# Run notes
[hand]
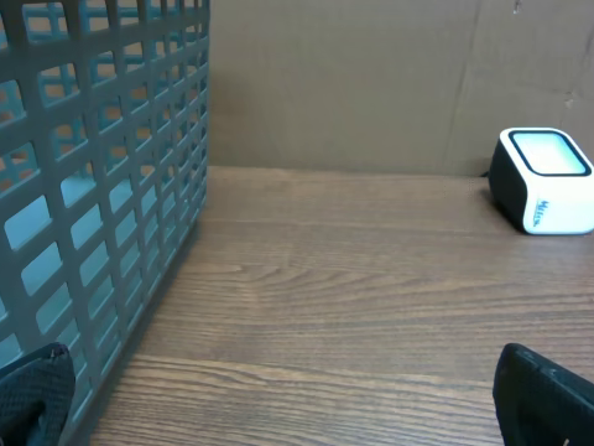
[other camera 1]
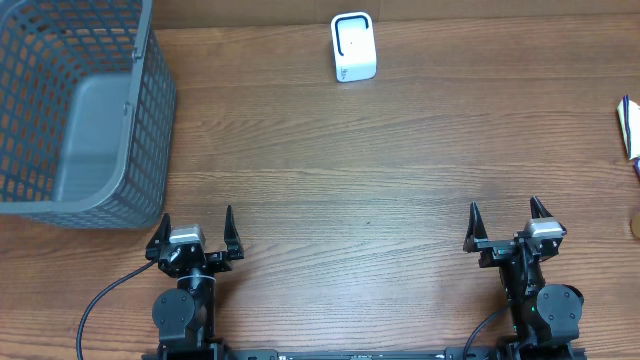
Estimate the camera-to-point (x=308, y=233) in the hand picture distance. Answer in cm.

46.4 cm.

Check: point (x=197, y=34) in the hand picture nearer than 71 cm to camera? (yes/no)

Yes.

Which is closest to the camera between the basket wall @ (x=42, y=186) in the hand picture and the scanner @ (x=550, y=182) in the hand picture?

The basket wall.

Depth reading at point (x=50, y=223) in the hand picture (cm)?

16.5 cm.

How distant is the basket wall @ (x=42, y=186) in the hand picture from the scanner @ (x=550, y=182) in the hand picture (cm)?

48.0 cm.

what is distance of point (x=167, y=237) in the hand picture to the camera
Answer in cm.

32.0 cm.

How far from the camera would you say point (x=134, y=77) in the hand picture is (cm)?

22.3 cm.

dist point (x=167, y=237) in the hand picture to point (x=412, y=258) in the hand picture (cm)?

25.1 cm.

